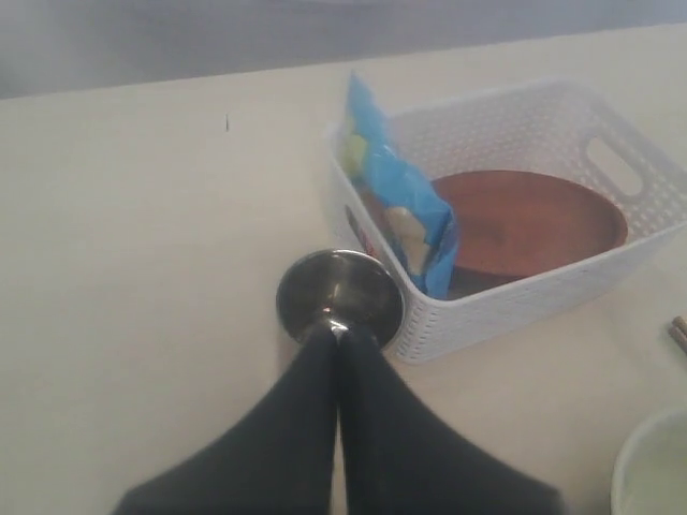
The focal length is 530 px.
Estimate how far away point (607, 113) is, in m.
0.40
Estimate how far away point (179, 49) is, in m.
0.56
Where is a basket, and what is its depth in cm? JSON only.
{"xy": [542, 126], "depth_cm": 43.3}
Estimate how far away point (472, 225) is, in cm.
38.6
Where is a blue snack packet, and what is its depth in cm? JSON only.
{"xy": [421, 225], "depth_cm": 25.6}
